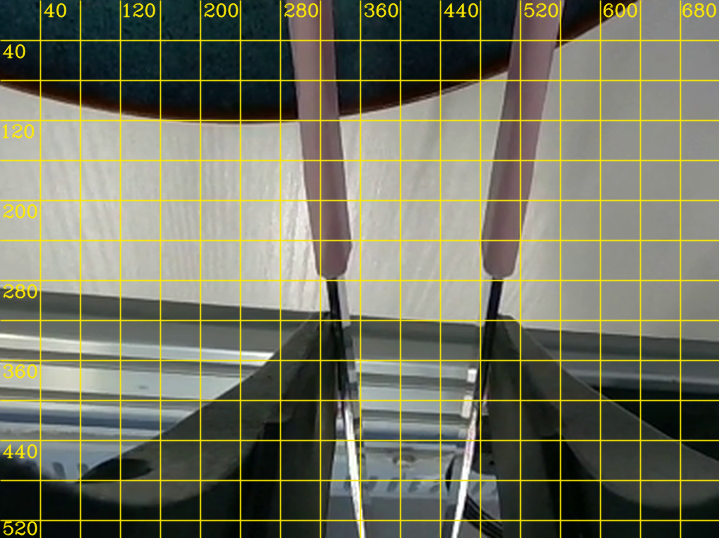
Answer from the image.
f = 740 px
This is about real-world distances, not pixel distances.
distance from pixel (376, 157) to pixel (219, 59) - 2.5 inches.
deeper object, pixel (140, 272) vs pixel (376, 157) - Pixel (140, 272).
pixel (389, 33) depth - 5.6 inches.
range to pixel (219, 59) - 5.8 inches.
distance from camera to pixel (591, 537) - 2.3 inches.
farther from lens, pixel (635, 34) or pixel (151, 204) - Pixel (151, 204).
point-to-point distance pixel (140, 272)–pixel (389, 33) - 5.3 inches.
